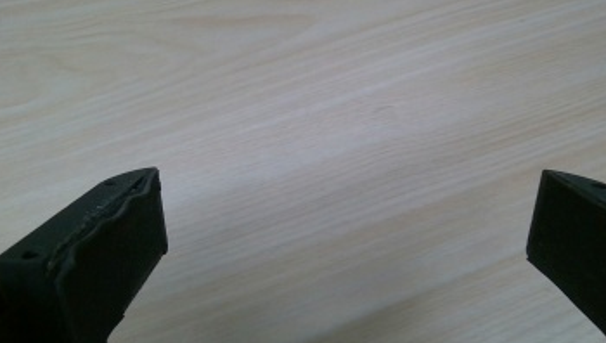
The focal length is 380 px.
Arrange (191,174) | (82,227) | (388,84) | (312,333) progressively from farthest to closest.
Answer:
(388,84) > (191,174) > (312,333) > (82,227)

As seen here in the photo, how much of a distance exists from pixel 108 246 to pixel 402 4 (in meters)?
0.182

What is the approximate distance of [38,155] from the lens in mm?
145

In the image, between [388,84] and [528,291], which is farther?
[388,84]

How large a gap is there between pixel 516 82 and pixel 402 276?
0.361 feet

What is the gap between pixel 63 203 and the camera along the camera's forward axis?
0.137 metres

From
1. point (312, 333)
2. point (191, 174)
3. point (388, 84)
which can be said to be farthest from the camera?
point (388, 84)

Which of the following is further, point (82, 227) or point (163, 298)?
point (163, 298)

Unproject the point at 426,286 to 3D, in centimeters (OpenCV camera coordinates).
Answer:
(4.3, 4.0, 13.0)

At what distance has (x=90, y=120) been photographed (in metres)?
0.153

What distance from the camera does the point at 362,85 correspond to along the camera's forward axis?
0.167 metres

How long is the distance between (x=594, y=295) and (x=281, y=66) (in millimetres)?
138

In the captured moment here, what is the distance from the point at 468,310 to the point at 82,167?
149 mm

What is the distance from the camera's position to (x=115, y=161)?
0.477 ft

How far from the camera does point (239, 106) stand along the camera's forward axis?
159 mm

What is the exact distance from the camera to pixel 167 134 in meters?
0.152

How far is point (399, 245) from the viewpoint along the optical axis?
0.136m

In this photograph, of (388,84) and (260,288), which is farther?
(388,84)

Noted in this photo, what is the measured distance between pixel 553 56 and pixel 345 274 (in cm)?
15.2

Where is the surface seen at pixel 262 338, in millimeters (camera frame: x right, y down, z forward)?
(-13, 53, 121)

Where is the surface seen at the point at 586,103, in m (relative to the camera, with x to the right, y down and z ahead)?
(0.131, -0.032, 0.169)

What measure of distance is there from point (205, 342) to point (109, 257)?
0.215 feet

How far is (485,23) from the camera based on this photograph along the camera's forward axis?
188 millimetres
